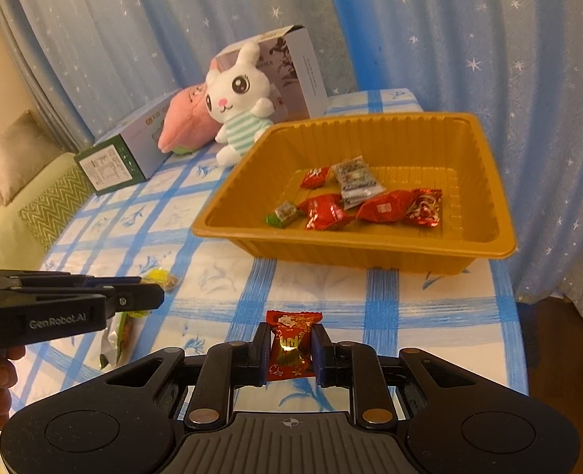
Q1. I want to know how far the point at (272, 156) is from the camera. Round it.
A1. Roughly 38 centimeters.

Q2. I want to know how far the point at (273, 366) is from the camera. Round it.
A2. Roughly 13 centimeters.

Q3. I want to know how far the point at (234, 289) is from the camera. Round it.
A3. Roughly 30 centimeters.

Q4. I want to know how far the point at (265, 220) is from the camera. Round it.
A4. Roughly 35 centimeters.

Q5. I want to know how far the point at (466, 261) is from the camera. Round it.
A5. Roughly 20 centimeters.

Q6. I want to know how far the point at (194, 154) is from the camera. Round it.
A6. Roughly 60 centimeters.

